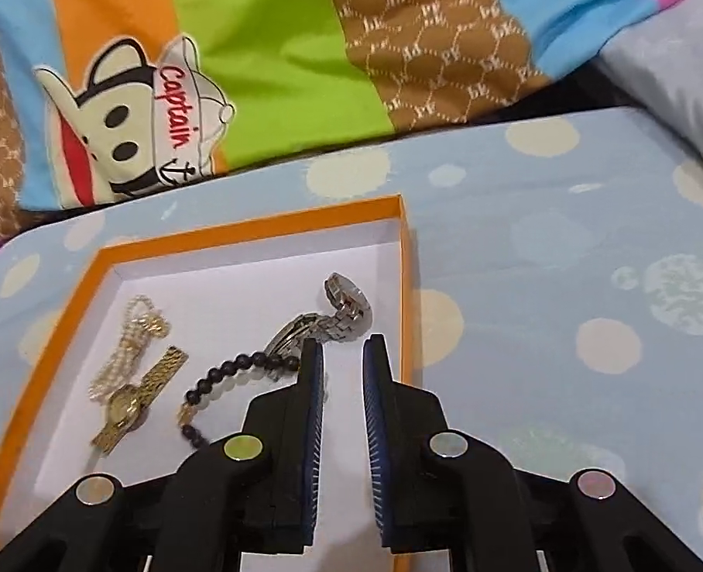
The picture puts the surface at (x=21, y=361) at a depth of 0.285 m.
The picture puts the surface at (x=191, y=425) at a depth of 0.218 m.
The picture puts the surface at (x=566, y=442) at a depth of 0.167 m.
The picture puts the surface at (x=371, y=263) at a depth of 0.260 m.
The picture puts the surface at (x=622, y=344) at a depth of 0.186 m.
